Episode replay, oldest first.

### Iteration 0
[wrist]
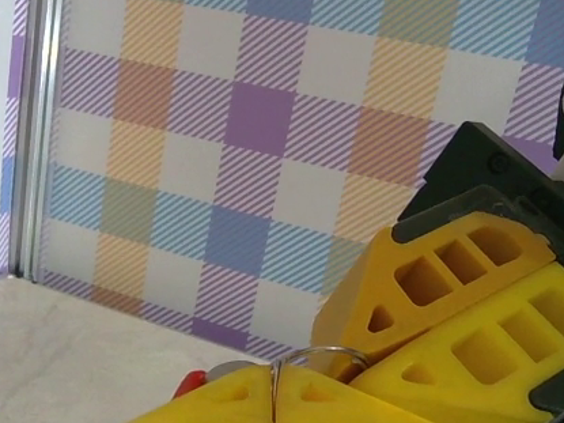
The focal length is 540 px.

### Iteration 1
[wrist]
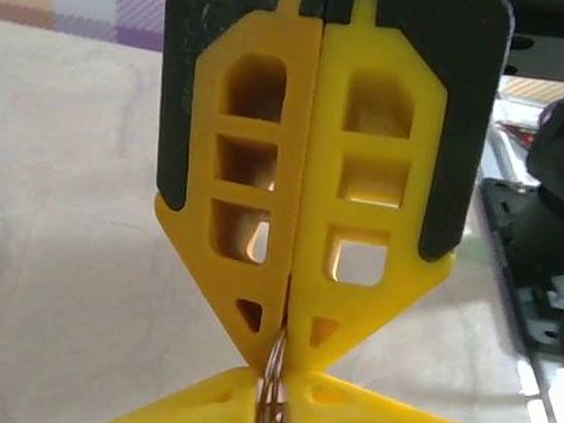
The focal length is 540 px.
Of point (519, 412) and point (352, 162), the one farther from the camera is point (519, 412).
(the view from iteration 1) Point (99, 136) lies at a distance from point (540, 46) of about 44.9cm.
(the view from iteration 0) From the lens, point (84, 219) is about 82.1cm away.
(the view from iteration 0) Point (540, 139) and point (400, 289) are 61.1cm apart.
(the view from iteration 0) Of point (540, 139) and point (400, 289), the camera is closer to point (400, 289).
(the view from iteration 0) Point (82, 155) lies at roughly 80.0cm from the camera.
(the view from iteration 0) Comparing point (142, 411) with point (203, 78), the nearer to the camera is point (142, 411).
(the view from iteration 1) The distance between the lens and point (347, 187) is 8.6cm.
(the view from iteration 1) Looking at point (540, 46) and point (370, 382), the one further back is point (370, 382).
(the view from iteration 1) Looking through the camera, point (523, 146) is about 61.1cm away.
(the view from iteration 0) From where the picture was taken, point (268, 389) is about 8.1cm away.
